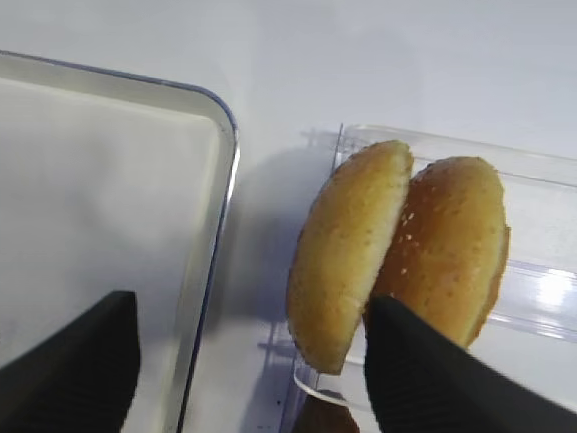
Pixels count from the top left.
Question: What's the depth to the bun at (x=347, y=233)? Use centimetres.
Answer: 15.8 centimetres

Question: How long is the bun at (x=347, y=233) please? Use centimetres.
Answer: 8.4 centimetres

